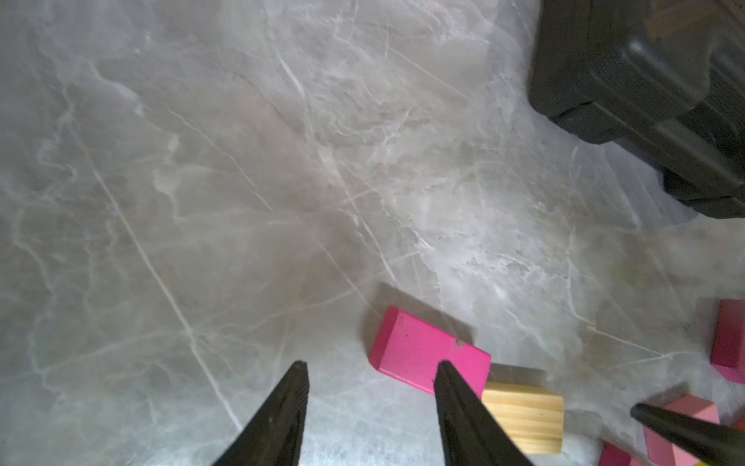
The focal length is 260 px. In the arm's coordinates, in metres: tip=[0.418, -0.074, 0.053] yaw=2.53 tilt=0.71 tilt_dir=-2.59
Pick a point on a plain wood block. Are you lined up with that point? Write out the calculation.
Plain wood block: pixel (526, 410)
Spot straight below the gripper: (346, 350)
Offset right in the picture ≈ 0.098 m
Offset up in the picture ≈ -0.034 m
Picture right, in the arm's axes = (cos(yaw), sin(yaw)) = (cos(2.53), sin(2.53)) = (-0.819, 0.574)
Picture up, in the arm's axes = (-sin(yaw), cos(yaw)) = (-0.574, -0.819)
Move = offset right × picture right + offset up × picture up = 0.098 × (-0.819, 0.574) + (-0.034) × (-0.574, -0.819) = (-0.061, 0.084) m
Target = tip + move = (0.418, -0.074) + (-0.061, 0.084) = (0.357, 0.010) m
Length of the move = √((-0.061)² + 0.084²) = 0.104 m
Lined up (within 0.02 m)? 0.104 ≥ 0.02, so no
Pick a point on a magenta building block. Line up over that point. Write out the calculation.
Magenta building block: pixel (611, 450)
Spot straight below the gripper: (346, 350)
Offset right in the picture ≈ 0.180 m
Offset up in the picture ≈ -0.073 m
Picture right, in the arm's axes = (cos(yaw), sin(yaw)) = (cos(2.53), sin(2.53)) = (-0.819, 0.574)
Picture up, in the arm's axes = (-sin(yaw), cos(yaw)) = (-0.574, -0.819)
Move = offset right × picture right + offset up × picture up = 0.180 × (-0.819, 0.574) + (-0.073) × (-0.574, -0.819) = (-0.106, 0.163) m
Target = tip + move = (0.418, -0.074) + (-0.106, 0.163) = (0.312, 0.089) m
Length of the move = √((-0.106)² + 0.163²) = 0.194 m
Lined up before the move (within 0.02 m)? 0.194 ≥ 0.02, so no
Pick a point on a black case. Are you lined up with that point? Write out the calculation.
Black case: pixel (637, 80)
Spot straight below the gripper: (346, 350)
Offset right in the picture ≈ 0.150 m
Offset up in the picture ≈ 0.134 m
Picture right, in the arm's axes = (cos(yaw), sin(yaw)) = (cos(2.53), sin(2.53)) = (-0.819, 0.574)
Picture up, in the arm's axes = (-sin(yaw), cos(yaw)) = (-0.574, -0.819)
Move = offset right × picture right + offset up × picture up = 0.150 × (-0.819, 0.574) + 0.134 × (-0.574, -0.819) = (-0.200, -0.024) m
Target = tip + move = (0.418, -0.074) + (-0.200, -0.024) = (0.218, -0.098) m
Length of the move = √((-0.200)² + (-0.024)²) = 0.201 m
Lined up (within 0.02 m)? 0.201 ≥ 0.02, so no
